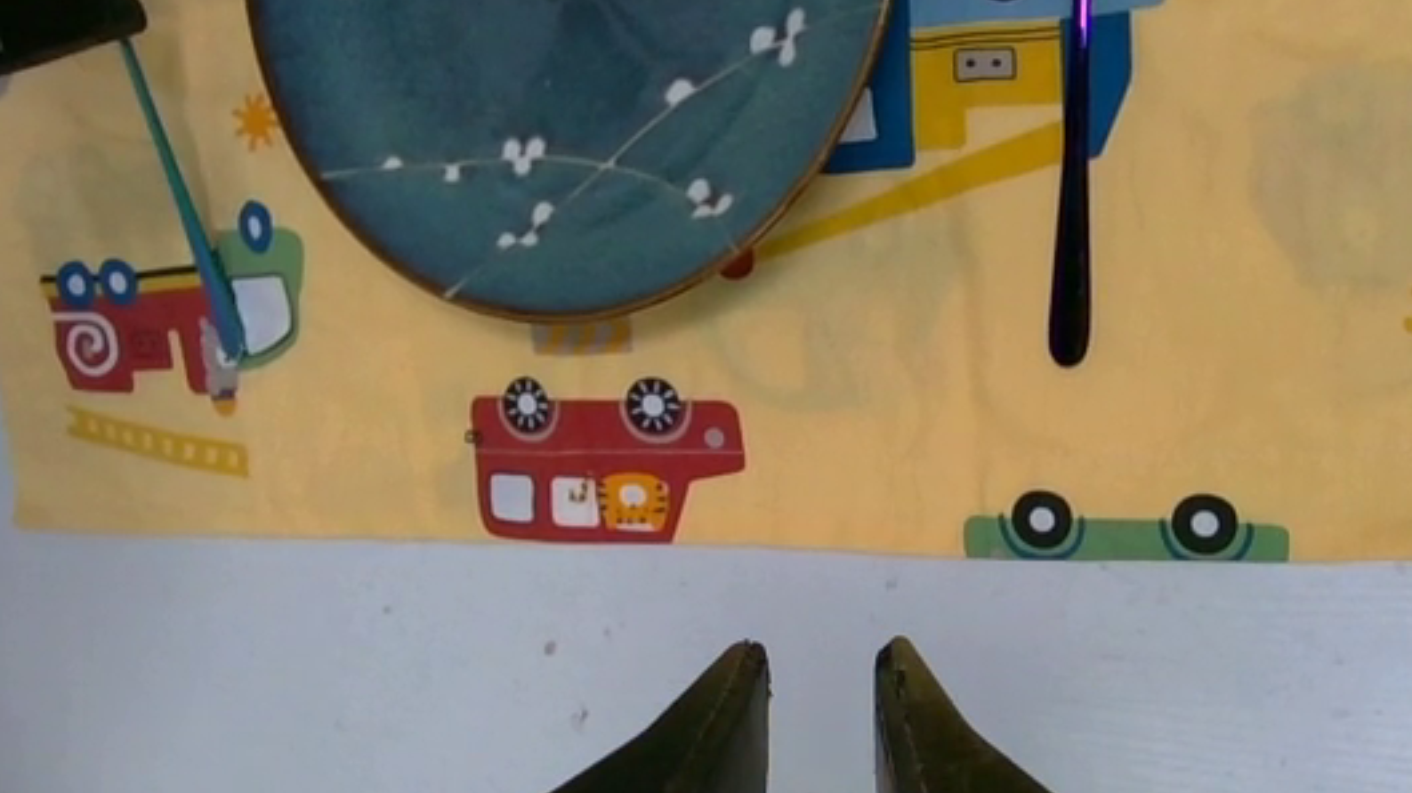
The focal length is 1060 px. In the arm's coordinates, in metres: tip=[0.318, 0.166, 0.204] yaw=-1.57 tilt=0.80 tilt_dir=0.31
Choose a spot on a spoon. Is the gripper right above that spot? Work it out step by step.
Spoon: pixel (201, 262)
Spot straight below the gripper: (1019, 519)
Offset right in the image ≈ -0.298 m
Offset up in the image ≈ 0.090 m
Image right, in the arm's axes = (cos(yaw), sin(yaw)) = (cos(-1.57), sin(-1.57)) = (0.001, -1.000)
Image up, in the arm's axes = (-sin(yaw), cos(yaw)) = (1.000, 0.001)
Move = offset right × image right + offset up × image up = -0.298 × (0.001, -1.000) + 0.090 × (1.000, 0.001) = (0.090, 0.298) m
Goal = tip + move = (0.318, 0.166) + (0.090, 0.298) = (0.408, 0.464) m
Distance to move = √(0.090² + 0.298²) = 0.311 m
Lined up (within 0.02 m)? 0.311 ≥ 0.02, so no
